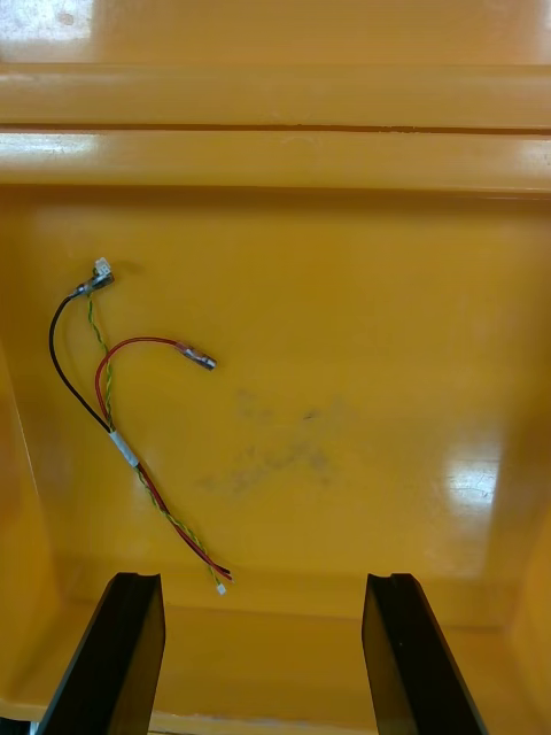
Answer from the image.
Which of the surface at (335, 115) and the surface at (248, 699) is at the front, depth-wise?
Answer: Looks like the surface at (335, 115).
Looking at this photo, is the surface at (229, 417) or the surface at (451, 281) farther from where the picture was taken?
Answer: The surface at (229, 417) is further away.
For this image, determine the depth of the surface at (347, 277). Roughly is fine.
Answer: Somewhere near 21 cm.
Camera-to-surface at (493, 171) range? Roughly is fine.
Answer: Estimated at 13 cm.
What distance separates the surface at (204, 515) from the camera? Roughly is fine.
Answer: 27 cm from the camera.
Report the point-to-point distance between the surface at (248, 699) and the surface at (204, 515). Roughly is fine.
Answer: Around 11 cm, point to point.
